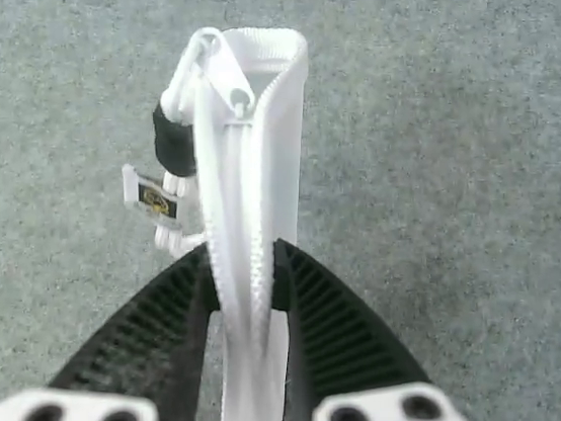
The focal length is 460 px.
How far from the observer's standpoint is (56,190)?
337 millimetres

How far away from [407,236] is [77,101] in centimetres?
26.5

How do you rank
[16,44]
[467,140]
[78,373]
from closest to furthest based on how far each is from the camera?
[78,373] → [467,140] → [16,44]

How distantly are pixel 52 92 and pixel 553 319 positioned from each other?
38.2 centimetres

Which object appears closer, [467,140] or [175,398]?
[175,398]

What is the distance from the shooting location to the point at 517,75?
0.311m

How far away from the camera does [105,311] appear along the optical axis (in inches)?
12.19

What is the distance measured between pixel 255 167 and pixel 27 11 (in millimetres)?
355

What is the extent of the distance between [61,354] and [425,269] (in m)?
0.243

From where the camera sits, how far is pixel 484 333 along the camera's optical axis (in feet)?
0.903

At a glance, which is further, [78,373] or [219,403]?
[219,403]

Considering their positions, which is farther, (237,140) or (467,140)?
(467,140)

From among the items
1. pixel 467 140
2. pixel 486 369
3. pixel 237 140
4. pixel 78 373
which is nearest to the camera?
pixel 78 373

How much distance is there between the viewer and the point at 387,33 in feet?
1.087

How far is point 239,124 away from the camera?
0.139 m

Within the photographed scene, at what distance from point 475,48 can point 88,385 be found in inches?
12.83

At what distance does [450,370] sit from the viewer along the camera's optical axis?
272 millimetres

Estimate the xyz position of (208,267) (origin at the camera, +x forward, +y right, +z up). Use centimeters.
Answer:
(12.1, -1.9, -1.5)

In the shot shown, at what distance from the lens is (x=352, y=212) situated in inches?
11.93

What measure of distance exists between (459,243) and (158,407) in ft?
0.817

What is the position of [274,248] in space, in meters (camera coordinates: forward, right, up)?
(0.135, -0.002, -0.011)

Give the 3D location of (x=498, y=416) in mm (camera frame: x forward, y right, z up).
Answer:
(264, 123, -116)

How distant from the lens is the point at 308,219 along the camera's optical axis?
305 mm
